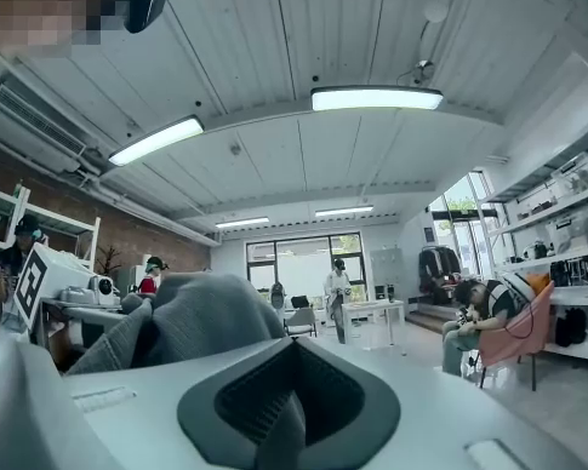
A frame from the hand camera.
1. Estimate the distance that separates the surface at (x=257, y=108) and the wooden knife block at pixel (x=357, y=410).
not in frame
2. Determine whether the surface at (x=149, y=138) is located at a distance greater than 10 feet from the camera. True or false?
false
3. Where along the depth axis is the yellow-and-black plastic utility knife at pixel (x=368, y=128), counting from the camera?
can't see any yellow-and-black plastic utility knife
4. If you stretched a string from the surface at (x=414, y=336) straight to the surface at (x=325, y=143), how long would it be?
about 10.9 feet
